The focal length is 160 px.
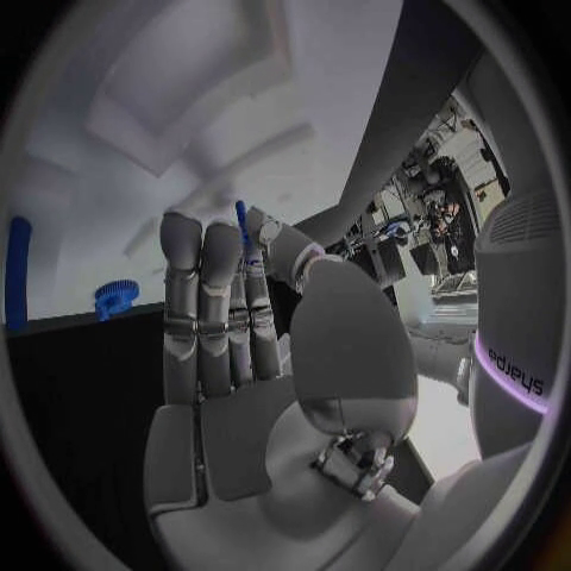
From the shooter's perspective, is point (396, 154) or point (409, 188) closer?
point (396, 154)

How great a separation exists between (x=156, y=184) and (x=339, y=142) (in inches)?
5.43

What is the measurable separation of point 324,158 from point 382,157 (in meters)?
0.097

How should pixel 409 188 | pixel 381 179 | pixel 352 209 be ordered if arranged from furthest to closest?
1. pixel 409 188
2. pixel 352 209
3. pixel 381 179

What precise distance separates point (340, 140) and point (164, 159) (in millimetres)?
127

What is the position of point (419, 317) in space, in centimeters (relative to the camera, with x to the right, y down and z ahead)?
(292.5, 54.4, 260.7)

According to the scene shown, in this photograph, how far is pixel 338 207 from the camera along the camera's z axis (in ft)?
0.877

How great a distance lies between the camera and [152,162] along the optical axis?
0.060m

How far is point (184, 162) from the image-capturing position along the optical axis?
0.238ft

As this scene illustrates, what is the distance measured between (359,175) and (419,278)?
3593 millimetres

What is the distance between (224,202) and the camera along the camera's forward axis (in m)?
0.122

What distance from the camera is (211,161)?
0.082m

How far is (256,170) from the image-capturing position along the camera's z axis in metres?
0.106

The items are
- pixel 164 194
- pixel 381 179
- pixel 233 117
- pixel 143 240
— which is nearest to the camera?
pixel 233 117

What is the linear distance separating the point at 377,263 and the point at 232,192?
128.2 cm

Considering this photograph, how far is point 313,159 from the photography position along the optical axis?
11.9cm

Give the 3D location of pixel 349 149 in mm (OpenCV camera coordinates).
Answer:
(62, -99, 118)

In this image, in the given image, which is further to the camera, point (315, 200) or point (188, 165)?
point (315, 200)

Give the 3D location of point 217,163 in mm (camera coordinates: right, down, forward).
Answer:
(-41, -62, 85)

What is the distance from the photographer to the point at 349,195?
23.3 cm

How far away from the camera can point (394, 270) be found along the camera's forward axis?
1163mm

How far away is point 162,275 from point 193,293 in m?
0.176

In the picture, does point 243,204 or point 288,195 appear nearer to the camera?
point 243,204
